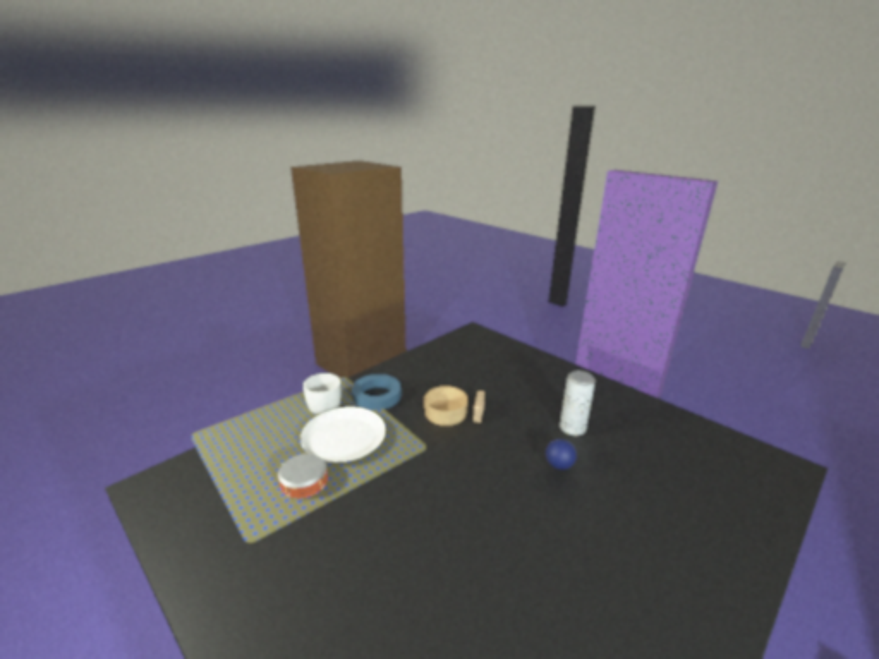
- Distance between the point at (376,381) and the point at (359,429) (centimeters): 17.2cm
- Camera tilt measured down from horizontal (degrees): 27°
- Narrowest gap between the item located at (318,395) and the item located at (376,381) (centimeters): 2.7cm
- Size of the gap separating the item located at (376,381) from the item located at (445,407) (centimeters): 7.2cm
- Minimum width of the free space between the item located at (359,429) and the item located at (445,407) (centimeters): 10.3cm
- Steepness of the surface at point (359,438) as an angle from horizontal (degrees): 0°
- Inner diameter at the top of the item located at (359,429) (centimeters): 17.0cm
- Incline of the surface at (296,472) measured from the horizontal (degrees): 0°
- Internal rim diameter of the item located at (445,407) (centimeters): 9.4cm
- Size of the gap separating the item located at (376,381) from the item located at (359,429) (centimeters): 2.4cm
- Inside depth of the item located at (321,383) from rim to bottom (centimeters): 5.8cm
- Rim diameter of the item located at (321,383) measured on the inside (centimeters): 7.4cm
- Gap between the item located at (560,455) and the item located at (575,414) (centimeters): 7.2cm
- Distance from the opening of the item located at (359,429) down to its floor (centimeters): 1.4cm
